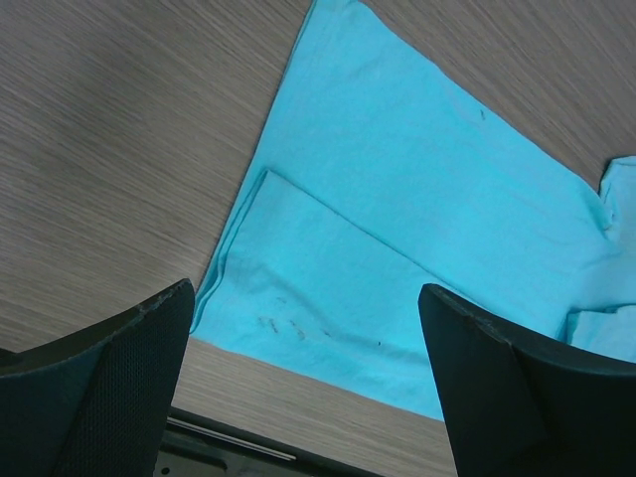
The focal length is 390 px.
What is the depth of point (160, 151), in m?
0.274
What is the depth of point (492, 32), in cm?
34.9
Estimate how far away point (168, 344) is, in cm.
11.8
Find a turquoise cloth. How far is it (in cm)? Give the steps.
Position in the image: (388, 186)
Opposite edges: (377, 399), (490, 110)
Apparent span = √((490 - 377)² + (399 - 110)²) = 310 px
Physical span ≈ 29.3 cm
Depth = focal length × physical span / apparent span = 390 × 29.3 / 310 = 36.9 cm
